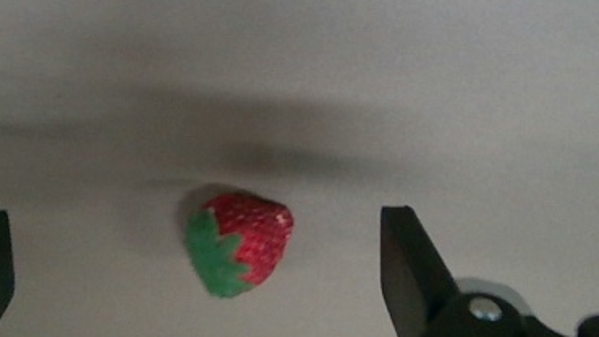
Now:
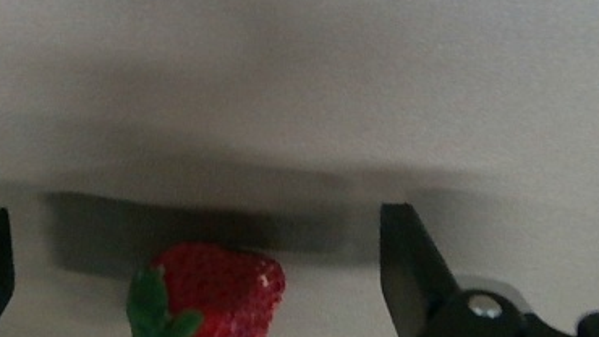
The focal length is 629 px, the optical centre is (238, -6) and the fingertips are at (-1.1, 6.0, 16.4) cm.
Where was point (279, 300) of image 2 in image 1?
[290, 233]
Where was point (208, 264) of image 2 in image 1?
[242, 208]
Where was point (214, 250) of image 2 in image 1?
[245, 198]
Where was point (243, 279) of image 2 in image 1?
[266, 218]
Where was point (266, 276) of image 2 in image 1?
[281, 216]
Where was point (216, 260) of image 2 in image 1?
[247, 205]
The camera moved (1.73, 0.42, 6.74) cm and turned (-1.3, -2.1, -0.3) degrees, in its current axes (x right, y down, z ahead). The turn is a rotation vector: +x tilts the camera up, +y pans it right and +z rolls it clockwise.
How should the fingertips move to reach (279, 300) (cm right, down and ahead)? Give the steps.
Same point in image 1: (290, 233)
Lens distortion: small
With the camera's turn undone = (290, 233) rotated by (1.3, 2.1, 0.3) degrees = (312, 218)
Parallax in y = 218 - 300 = -82 px
Pixels from centre = 218 - (-6) = 224 px
Depth = (focal length · move down - pixels from centre · move ahead) / parallax = (629 · 0.42 - 224 · 6.74) / (-82) = (264.18 - 1509.76) / (-82) = -1245.58 / (-82) = 15.2 cm
Right of the camera = (x - centre x) · depth / focal length = (279 - 238) · 15.2 / 629 = 1.0 cm
Down from the camera = (y - centre y) · depth / focal length = (300 - (-6)) · 15.2 / 629 = 7.4 cm
Offset = (right, down, depth) - fingertips = (1.0, 7.4, 15.2) - (-1.1, 6.0, 16.4) = (2.1, 1.4, -1.2) cm
Between the fingers? maybe
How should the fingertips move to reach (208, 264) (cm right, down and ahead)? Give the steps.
Same point in image 1: (242, 208)
Lens distortion: small
With the camera's turn undone = (242, 208) rotated by (1.3, 2.1, 0.3) degrees = (264, 192)
Parallax in y = 192 - 264 = -72 px
Pixels from centre = 192 - (-6) = 198 px
Depth = (focal length · move down - pixels from centre · move ahead) / parallax = (629 · 0.42 - 198 · 6.74) / (-72) = (264.18 - 1334.52) / (-72) = -1070.34 / (-72) = 14.9 cm
Right of the camera = (x - centre x) · depth / focal length = (208 - 238) · 14.9 / 629 = -0.7 cm
Down from the camera = (y - centre y) · depth / focal length = (264 - (-6)) · 14.9 / 629 = 6.4 cm
Offset = (right, down, depth) - fingertips = (-0.7, 6.4, 14.9) - (-1.1, 6.0, 16.4) = (0.4, 0.4, -1.5) cm
Between the fingers? yes
